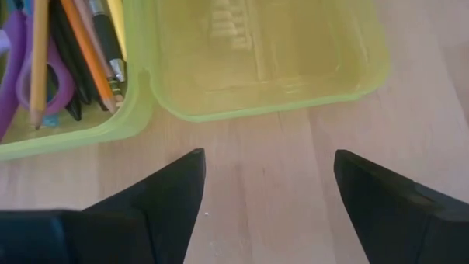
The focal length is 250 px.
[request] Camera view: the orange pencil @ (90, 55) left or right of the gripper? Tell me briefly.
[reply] Left, that's it.
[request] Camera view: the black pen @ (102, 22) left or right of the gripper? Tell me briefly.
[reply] Left, that's it.
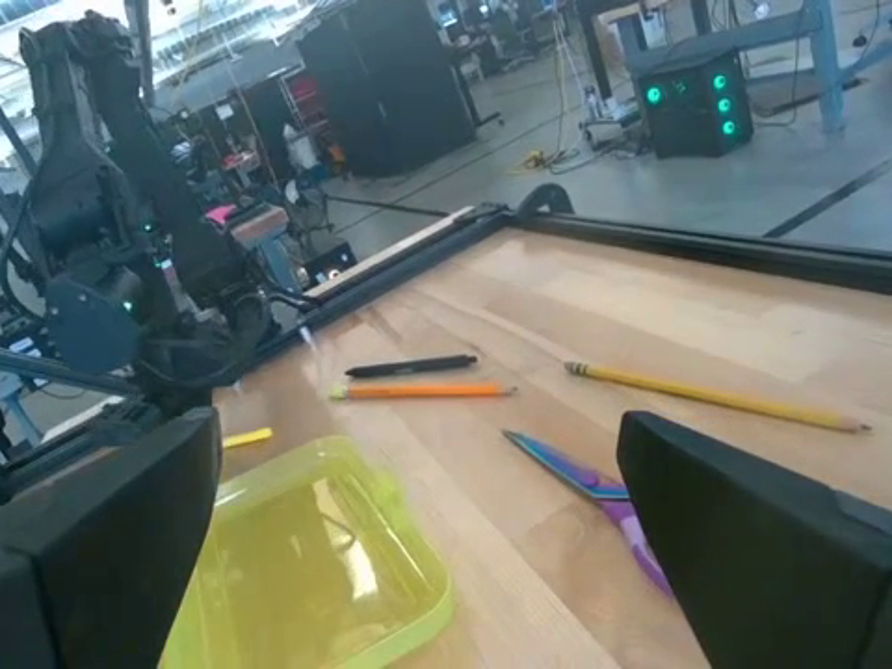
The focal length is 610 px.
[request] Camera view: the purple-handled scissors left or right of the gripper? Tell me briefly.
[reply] Right, that's it.
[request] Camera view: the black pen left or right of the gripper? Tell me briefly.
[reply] Right, that's it.
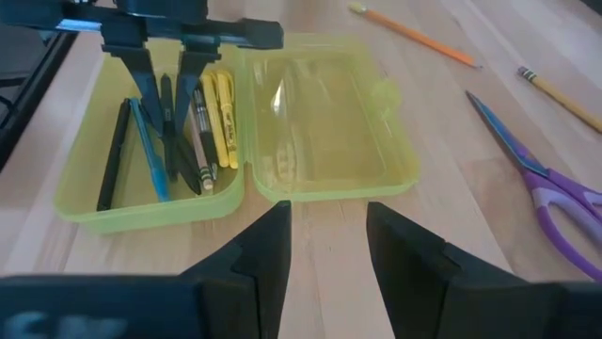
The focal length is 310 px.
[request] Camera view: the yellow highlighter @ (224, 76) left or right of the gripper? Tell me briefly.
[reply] Left, that's it.
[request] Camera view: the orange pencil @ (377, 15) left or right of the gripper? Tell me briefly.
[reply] Right, that's it.
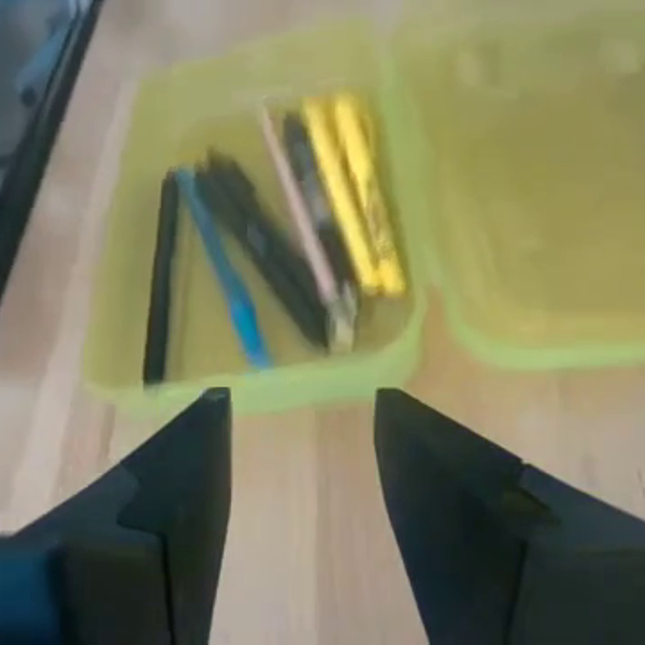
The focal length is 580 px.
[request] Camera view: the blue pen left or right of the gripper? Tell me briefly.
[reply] Left, that's it.
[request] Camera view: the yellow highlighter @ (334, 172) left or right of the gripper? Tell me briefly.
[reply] Right, that's it.
